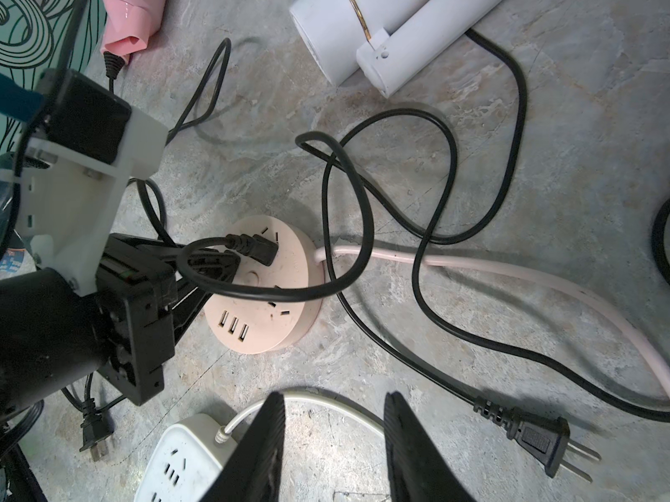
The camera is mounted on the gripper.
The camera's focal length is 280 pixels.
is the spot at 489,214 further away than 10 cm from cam yes
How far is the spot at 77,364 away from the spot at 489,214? The distance is about 25.5 cm.
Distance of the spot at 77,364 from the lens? 13.5 cm or so.
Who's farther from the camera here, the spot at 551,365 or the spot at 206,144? the spot at 206,144
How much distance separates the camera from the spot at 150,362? Around 14.8 cm.
